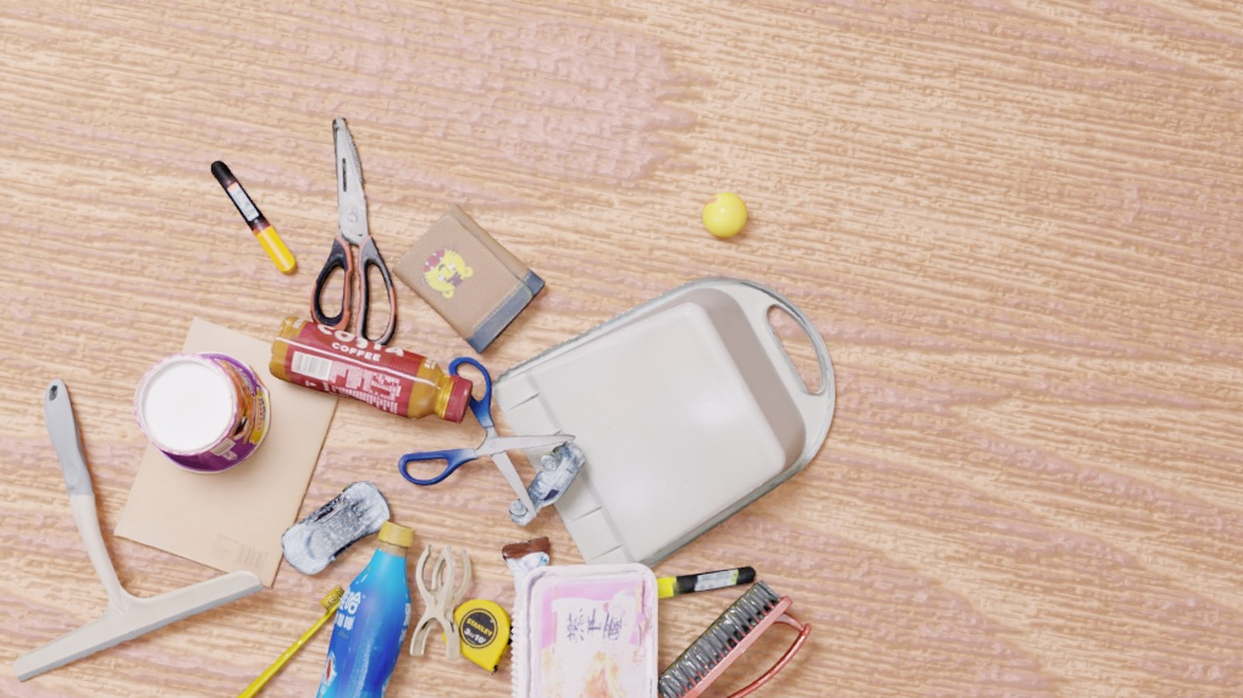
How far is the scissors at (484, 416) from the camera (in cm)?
99.1
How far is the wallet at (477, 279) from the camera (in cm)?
101.6
